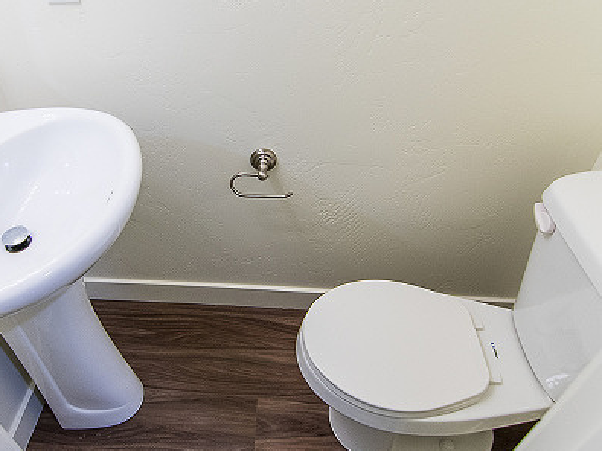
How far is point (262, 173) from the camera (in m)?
1.21
